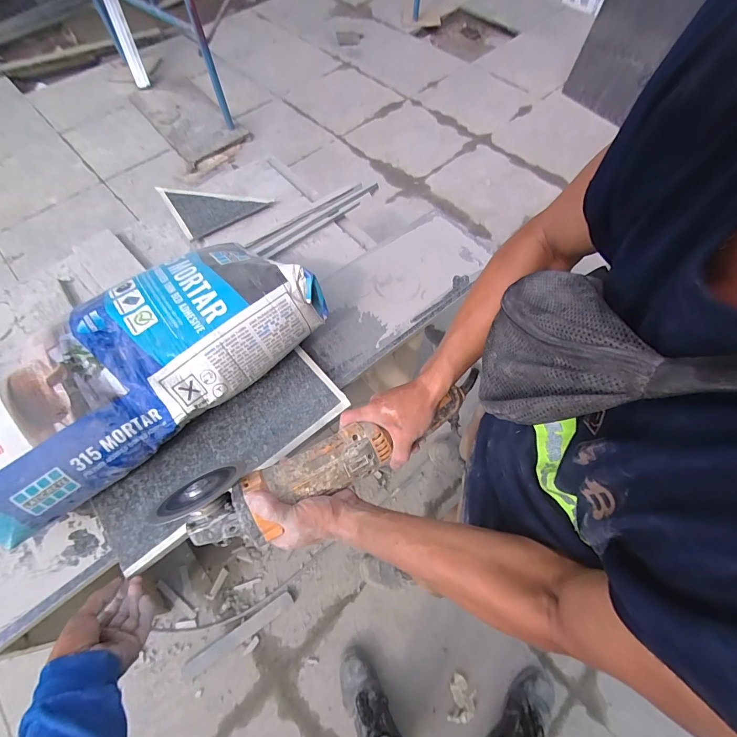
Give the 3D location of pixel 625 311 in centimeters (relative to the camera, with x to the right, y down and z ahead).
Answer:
(18.0, -4.0, 26.1)

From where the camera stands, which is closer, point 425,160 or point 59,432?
point 59,432

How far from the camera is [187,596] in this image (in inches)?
43.93

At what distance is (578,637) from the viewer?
0.900 ft

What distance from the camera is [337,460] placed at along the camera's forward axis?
0.439 m

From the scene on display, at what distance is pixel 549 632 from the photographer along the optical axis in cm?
30.6

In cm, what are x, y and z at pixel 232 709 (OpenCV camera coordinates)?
(-36.3, 91.0, 99.6)

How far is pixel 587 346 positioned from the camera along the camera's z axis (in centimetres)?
23.5

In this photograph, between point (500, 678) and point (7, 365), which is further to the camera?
point (500, 678)

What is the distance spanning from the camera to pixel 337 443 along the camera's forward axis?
451mm

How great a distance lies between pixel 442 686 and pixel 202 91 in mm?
2976

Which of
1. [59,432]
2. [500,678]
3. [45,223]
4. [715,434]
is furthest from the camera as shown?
[45,223]

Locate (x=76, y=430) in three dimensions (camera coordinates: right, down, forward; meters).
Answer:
(-0.353, 0.075, 0.452)

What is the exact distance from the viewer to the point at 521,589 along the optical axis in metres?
0.330

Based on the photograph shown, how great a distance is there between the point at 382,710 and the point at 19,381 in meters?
1.104

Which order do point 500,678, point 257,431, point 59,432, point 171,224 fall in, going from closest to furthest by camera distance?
1. point 59,432
2. point 257,431
3. point 171,224
4. point 500,678

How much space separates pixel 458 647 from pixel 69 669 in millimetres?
1050

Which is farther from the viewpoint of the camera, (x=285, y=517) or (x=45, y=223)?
(x=45, y=223)

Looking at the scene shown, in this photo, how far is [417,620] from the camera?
1.126 metres

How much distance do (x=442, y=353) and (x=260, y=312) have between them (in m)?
0.259

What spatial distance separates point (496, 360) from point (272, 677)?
3.858 ft

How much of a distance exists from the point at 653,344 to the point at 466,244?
0.599 metres

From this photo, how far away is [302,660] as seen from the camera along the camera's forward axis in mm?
1053
